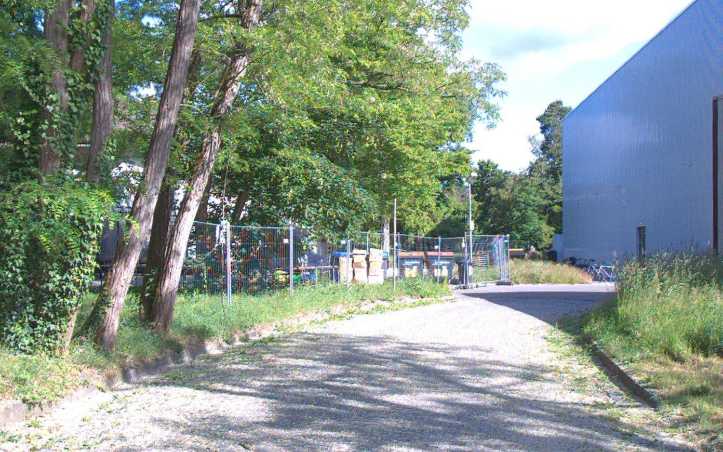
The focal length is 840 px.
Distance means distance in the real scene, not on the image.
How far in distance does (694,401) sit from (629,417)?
2.85 ft

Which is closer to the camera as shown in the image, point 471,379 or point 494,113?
point 471,379

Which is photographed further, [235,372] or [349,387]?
[235,372]

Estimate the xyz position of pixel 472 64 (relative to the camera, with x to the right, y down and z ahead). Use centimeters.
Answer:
(289, -399, 2213)

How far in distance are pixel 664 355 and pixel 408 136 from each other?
23.6m

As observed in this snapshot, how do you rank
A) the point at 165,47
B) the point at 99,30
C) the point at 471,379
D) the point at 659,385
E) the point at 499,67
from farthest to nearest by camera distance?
the point at 499,67 > the point at 165,47 > the point at 471,379 > the point at 659,385 > the point at 99,30

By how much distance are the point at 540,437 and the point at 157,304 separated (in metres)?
7.22

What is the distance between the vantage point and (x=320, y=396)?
28.4ft

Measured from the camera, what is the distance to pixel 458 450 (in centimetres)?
645

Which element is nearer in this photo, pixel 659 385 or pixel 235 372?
pixel 659 385

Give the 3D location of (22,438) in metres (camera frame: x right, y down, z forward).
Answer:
(-2.83, 1.69, 6.81)

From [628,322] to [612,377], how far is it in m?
3.77

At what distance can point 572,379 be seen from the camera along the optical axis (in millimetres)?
10240

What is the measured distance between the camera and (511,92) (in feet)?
74.5

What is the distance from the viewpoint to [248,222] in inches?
859

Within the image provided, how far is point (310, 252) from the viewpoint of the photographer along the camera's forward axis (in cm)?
2580

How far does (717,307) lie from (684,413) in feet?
12.8

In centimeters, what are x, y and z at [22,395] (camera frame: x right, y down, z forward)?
(-316, 150, 762)

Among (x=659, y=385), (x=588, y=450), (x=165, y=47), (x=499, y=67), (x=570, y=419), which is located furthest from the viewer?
(x=499, y=67)

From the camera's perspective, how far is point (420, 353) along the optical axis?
1214cm

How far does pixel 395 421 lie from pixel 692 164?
44422mm

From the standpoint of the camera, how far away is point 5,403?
7.26 meters

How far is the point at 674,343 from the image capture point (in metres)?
11.2
